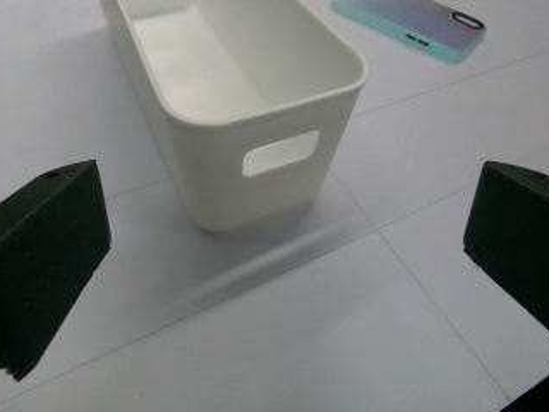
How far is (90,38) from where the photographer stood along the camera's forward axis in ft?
1.080

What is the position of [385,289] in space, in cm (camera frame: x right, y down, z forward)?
(6.2, 4.7, 21.2)

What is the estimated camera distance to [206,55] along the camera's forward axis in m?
0.324

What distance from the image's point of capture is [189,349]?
184 millimetres

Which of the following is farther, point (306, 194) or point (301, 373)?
point (306, 194)

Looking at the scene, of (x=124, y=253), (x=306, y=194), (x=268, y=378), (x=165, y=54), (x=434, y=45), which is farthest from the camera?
(x=434, y=45)

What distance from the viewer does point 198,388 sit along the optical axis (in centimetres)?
17.3

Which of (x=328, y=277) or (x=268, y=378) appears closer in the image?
(x=268, y=378)

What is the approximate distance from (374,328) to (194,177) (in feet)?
0.401

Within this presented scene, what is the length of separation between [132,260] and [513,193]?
0.187m

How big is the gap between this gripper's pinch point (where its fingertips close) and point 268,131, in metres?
0.059

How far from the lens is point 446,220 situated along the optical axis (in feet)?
0.801

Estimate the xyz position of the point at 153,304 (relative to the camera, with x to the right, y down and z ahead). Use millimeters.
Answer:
(-64, 52, 195)

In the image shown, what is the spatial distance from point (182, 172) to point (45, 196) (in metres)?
0.113

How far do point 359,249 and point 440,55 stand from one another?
0.767 feet

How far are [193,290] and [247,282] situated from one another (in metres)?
0.030

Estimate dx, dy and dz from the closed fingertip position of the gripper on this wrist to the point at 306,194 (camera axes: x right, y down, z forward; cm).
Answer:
(1.8, -0.2, 12.4)

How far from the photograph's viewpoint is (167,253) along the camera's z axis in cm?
21.3

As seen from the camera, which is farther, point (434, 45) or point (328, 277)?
point (434, 45)

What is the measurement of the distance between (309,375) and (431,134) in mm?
204

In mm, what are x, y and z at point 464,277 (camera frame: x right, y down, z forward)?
(111, 42, 221)

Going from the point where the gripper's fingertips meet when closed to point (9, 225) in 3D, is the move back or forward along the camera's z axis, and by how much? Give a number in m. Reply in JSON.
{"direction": "back", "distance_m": 0.047}

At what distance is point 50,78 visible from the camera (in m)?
0.293

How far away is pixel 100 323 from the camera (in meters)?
0.187

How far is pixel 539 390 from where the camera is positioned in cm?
18.7

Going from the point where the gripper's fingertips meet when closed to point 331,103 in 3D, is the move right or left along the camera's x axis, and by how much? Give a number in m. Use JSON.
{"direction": "right", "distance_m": 0.024}

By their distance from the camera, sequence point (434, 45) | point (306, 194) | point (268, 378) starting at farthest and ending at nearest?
point (434, 45)
point (306, 194)
point (268, 378)
